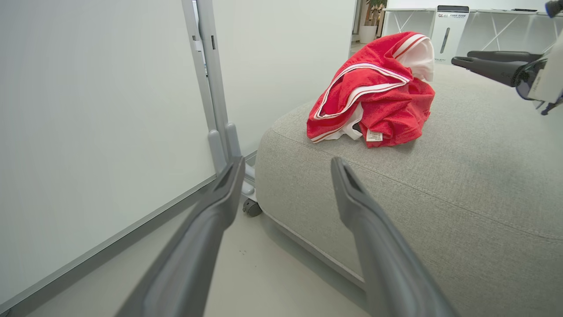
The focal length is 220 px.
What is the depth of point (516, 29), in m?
2.462
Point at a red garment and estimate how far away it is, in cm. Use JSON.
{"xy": [378, 96], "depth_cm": 33.9}
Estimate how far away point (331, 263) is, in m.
0.461
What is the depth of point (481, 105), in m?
0.490
